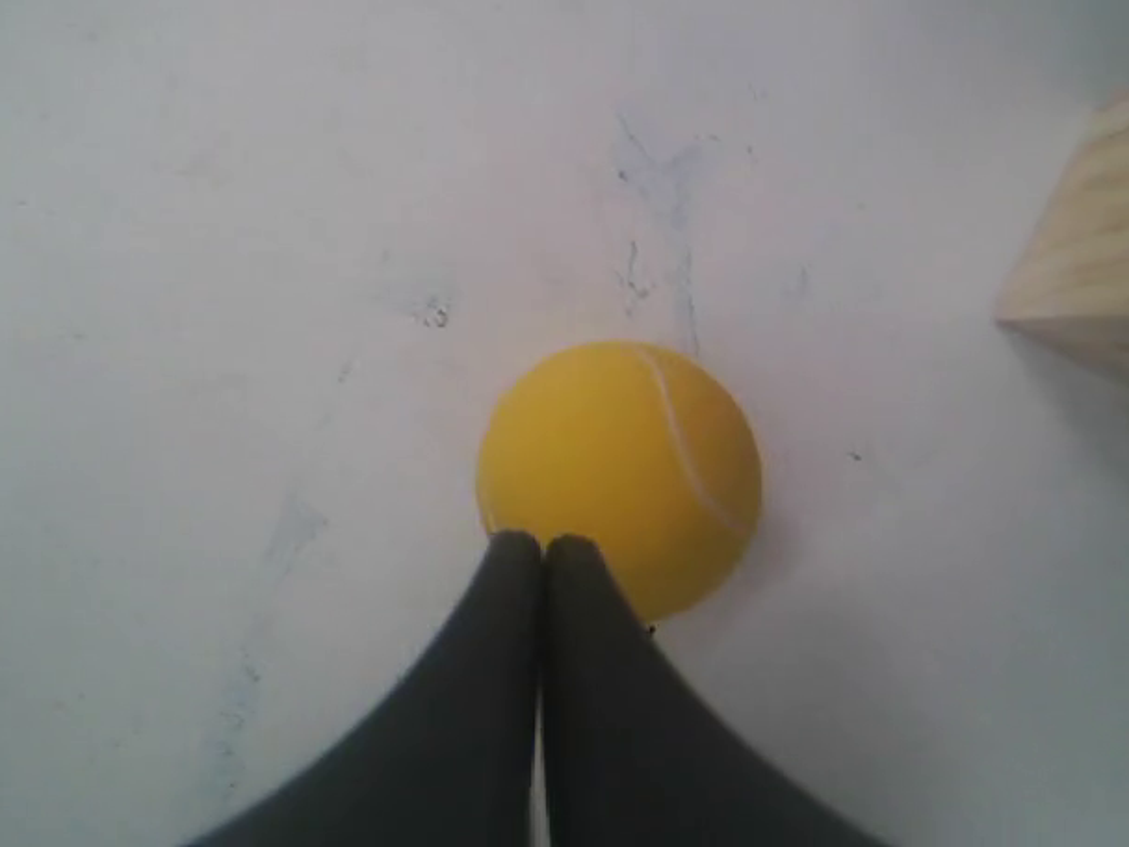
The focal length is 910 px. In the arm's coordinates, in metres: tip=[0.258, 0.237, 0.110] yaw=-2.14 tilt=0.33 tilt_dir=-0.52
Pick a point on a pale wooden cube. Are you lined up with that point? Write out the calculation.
Pale wooden cube: at (1083, 259)
Where the gripper would land: (540, 486)
Gap right in the image: about 0.115 m
Gap up in the image: about 0.056 m
Image right, in the arm's axes = (cos(yaw), sin(yaw)) = (cos(-2.14), sin(-2.14)) = (-0.539, -0.842)
Image up, in the arm's axes = (-sin(yaw), cos(yaw)) = (0.842, -0.539)
Move = gap right * image right + gap up * image up = 0.115 * (-0.539, -0.842) + 0.056 * (0.842, -0.539) = (-0.015, -0.127) m
Goal = tip + move = (0.258, 0.237) + (-0.015, -0.127) = (0.243, 0.110) m
Distance to move = sqrt((-0.015)^2 + (-0.127)^2) = 0.128 m
Lined up (within 0.02 m)? 0.128 >= 0.02, so no
